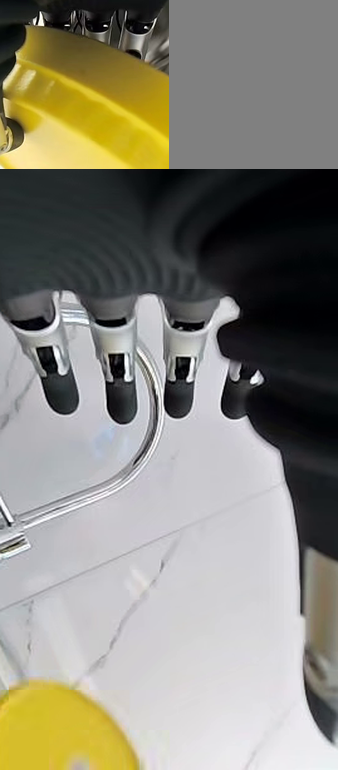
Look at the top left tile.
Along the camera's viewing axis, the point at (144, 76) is 77 millimeters out.
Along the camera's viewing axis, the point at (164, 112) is 72 millimeters out.
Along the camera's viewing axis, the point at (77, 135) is 72 millimeters out.
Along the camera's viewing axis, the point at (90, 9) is 86 millimeters out.
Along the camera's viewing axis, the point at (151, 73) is 78 millimeters out.
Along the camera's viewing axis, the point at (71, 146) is 82 millimeters out.
